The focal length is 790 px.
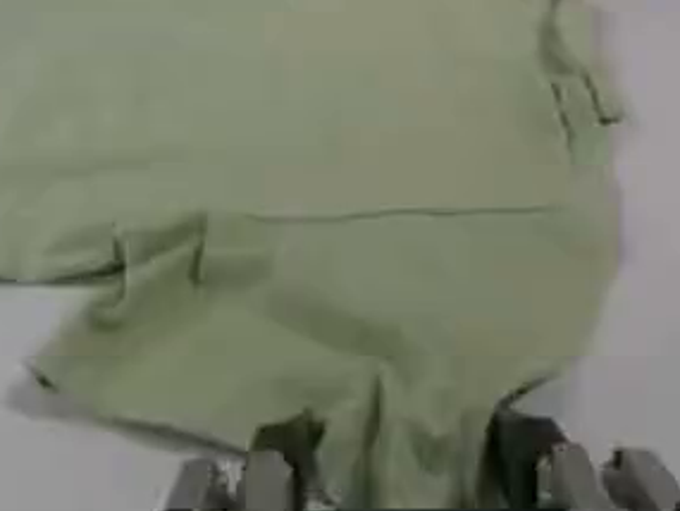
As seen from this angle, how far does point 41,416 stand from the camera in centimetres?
23.5

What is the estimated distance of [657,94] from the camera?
385mm

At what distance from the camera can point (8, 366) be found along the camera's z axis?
0.25m

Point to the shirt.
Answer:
[263,158]

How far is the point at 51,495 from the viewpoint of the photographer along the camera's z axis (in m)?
0.21

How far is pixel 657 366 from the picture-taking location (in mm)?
232

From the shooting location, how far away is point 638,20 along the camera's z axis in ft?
1.53

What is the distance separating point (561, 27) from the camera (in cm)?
44.9
